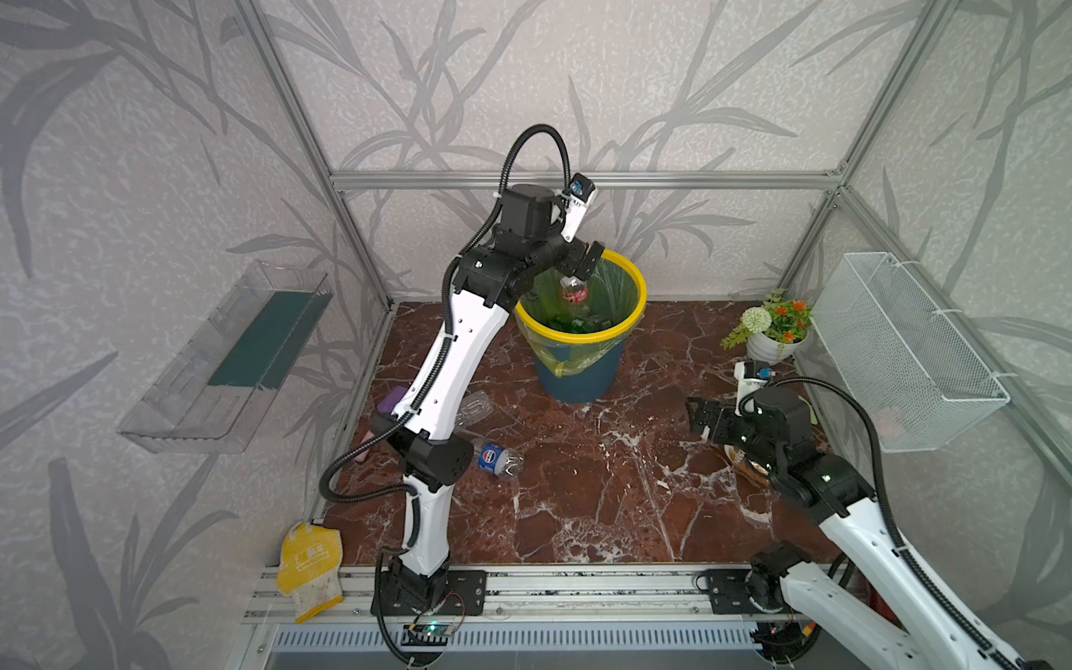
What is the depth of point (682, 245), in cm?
114.8
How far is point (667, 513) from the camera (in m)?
0.849
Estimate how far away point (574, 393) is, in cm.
102.8
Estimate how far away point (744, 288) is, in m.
1.275
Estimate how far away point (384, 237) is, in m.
1.109
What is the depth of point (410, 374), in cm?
107.7
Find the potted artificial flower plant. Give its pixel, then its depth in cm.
(770, 331), 99.9 cm
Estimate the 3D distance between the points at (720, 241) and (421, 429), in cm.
97.1
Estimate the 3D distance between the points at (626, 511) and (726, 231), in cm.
76.9
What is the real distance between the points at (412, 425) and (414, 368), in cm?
63.9
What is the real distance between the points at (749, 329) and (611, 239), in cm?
42.8
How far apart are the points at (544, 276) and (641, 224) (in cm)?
34.4
